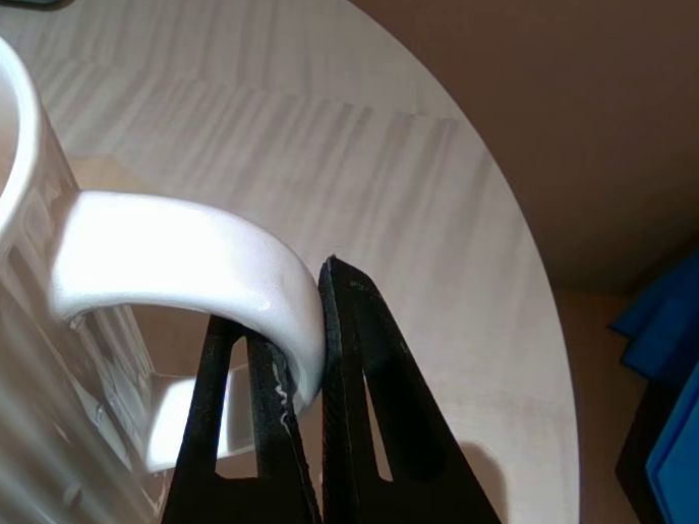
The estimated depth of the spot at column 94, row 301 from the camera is 8.2 cm.
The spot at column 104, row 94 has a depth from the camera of 31.4 cm.
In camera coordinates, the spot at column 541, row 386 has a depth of 25.6 cm.
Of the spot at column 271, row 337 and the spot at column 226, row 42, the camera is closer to the spot at column 271, row 337.
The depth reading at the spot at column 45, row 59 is 32.3 cm.
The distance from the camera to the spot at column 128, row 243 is 8.5 cm.
